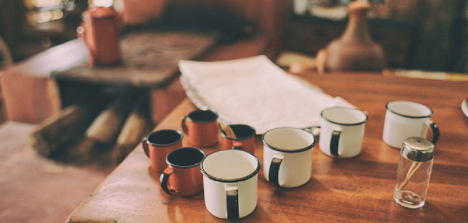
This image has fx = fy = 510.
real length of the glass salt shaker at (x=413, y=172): 99 millimeters
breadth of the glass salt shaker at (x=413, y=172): 45 millimeters
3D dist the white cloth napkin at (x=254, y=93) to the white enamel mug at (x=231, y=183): 429 millimeters
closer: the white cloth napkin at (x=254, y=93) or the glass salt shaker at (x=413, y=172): the glass salt shaker
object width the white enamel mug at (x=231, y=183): 71 millimeters
